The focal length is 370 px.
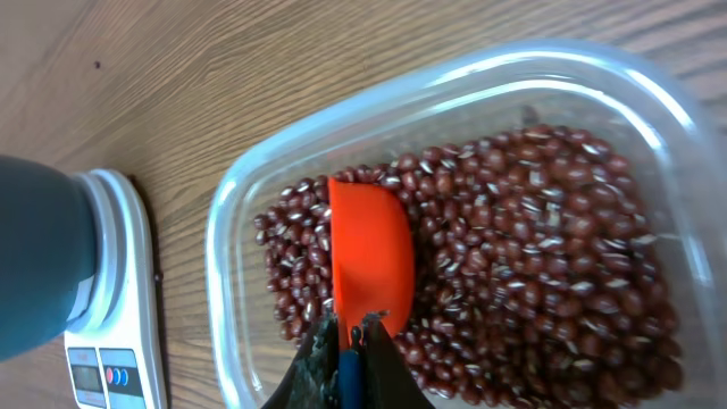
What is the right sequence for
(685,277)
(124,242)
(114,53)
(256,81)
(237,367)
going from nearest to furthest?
(685,277) < (237,367) < (256,81) < (124,242) < (114,53)

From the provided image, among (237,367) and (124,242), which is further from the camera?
(124,242)

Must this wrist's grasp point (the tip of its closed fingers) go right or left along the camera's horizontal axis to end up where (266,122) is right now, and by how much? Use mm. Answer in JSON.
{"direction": "left", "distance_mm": 62}

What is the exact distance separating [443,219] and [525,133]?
0.136 feet

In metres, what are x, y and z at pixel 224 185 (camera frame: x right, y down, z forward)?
(-0.053, -0.006, 0.143)

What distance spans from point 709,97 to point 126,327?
1.230ft

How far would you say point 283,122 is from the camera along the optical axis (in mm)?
234

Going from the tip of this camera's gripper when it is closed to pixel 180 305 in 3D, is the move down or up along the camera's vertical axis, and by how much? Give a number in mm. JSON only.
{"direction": "down", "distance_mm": 47}

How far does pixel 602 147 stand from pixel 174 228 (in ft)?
0.980

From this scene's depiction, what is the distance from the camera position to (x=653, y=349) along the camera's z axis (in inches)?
3.80

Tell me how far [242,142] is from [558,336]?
0.219 meters

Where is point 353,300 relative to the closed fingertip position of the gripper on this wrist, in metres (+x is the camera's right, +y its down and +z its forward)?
(-0.002, -0.005, 0.016)

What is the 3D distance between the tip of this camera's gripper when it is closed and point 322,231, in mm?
57

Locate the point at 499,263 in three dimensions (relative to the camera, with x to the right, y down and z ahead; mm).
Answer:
(49, 21, 129)

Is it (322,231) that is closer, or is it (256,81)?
(322,231)

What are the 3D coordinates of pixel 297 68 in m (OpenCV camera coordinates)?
(-0.039, -0.083, 0.229)

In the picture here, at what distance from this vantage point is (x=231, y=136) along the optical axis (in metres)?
0.264

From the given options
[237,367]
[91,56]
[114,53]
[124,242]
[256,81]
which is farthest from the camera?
[91,56]

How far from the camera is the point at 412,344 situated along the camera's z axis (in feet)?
0.482

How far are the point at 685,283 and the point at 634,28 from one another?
9.3cm

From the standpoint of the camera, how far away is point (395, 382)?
62 millimetres

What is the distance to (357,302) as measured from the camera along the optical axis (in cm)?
11.1

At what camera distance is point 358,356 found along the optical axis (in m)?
0.075

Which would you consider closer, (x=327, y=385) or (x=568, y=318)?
(x=327, y=385)

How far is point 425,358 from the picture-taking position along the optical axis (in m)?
0.145

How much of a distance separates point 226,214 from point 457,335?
0.101 m

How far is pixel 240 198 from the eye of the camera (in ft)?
0.476
